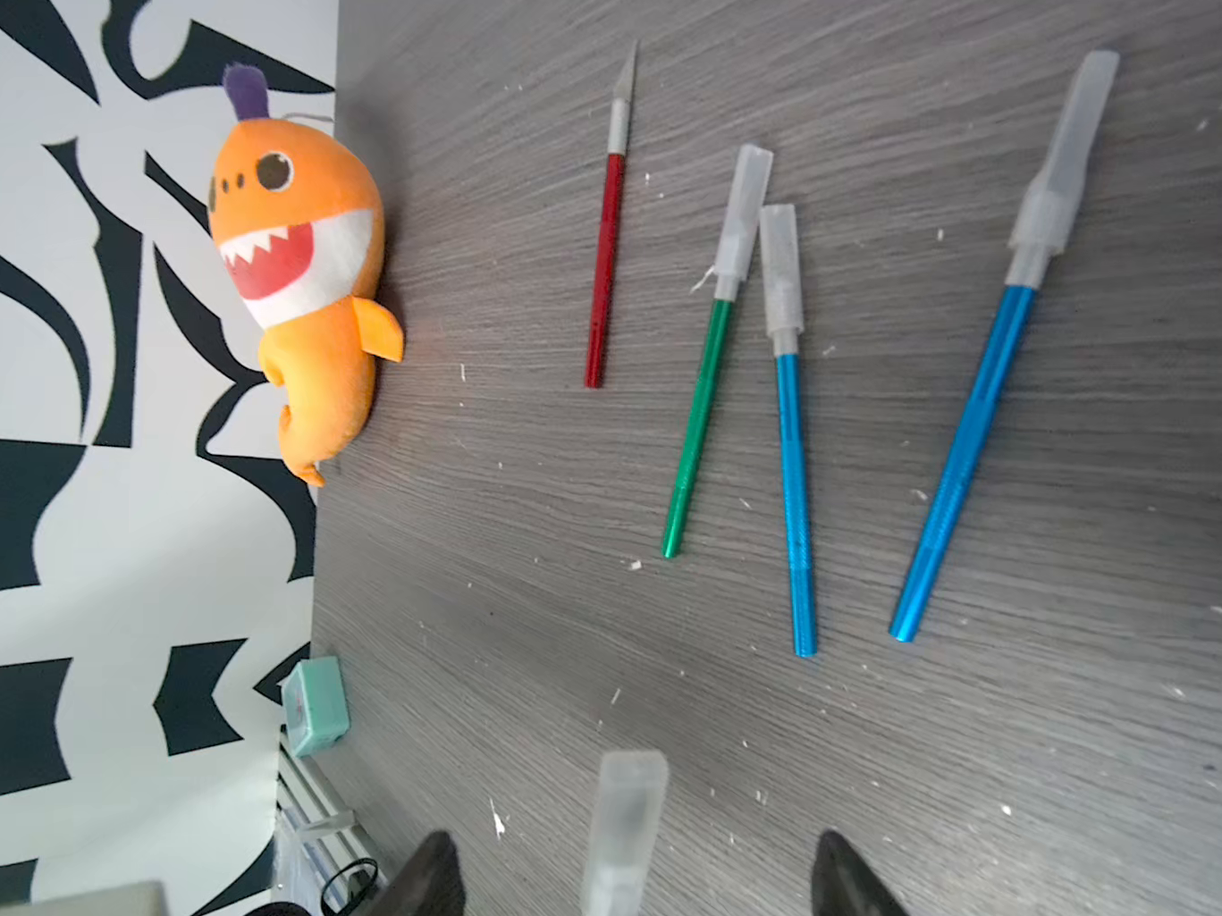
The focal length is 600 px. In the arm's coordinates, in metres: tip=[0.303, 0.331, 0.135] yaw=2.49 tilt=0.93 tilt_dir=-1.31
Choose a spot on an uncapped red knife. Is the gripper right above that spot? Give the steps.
Uncapped red knife: at (604, 254)
Going straight down, the gripper lands at: (940, 716)
Error right in the picture ≈ -0.136 m
Error up in the picture ≈ 0.169 m
Picture right, in the arm's axes = (cos(yaw), sin(yaw)) = (cos(2.49), sin(2.49)) = (-0.795, 0.606)
Picture up, in the arm's axes = (-sin(yaw), cos(yaw)) = (-0.606, -0.795)
Move = error right × picture right + error up × picture up = -0.136 × (-0.795, 0.606) + 0.169 × (-0.606, -0.795) = (0.006, -0.217) m
Goal = tip + move = (0.303, 0.331) + (0.006, -0.217) = (0.309, 0.114) m
Length of the move = √(0.006² + (-0.217)²) = 0.217 m
Lined up (within 0.02 m)? 0.217 ≥ 0.02, so no
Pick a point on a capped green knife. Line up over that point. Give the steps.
Capped green knife: at (703, 395)
Going straight down, the gripper lands at: (940, 716)
Error right in the picture ≈ -0.081 m
Error up in the picture ≈ 0.100 m
Picture right, in the arm's axes = (cos(yaw), sin(yaw)) = (cos(2.49), sin(2.49)) = (-0.795, 0.606)
Picture up, in the arm's axes = (-sin(yaw), cos(yaw)) = (-0.606, -0.795)
Move = error right × picture right + error up × picture up = -0.081 × (-0.795, 0.606) + 0.100 × (-0.606, -0.795) = (0.004, -0.129) m
Goal = tip + move = (0.303, 0.331) + (0.004, -0.129) = (0.307, 0.202) m
Length of the move = √(0.004² + (-0.129)²) = 0.129 m
Lined up before moving (within 0.02 m)? 0.129 ≥ 0.02, so no
